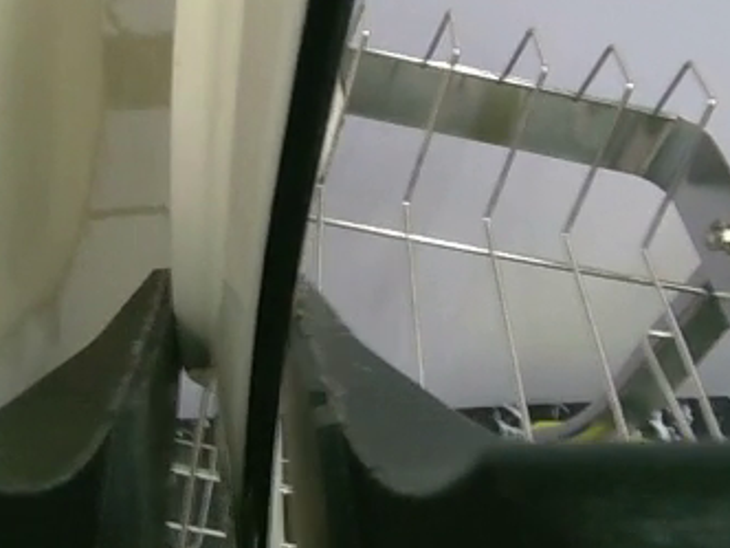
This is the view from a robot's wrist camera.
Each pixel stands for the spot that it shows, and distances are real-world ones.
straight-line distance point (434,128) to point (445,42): 12.2 cm.
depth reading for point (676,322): 34.0 cm.
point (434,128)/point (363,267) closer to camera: Point (434,128).
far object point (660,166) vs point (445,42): Point (445,42).
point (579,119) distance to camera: 32.5 cm.
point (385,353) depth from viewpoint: 61.2 cm.
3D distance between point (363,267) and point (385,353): 9.3 cm.
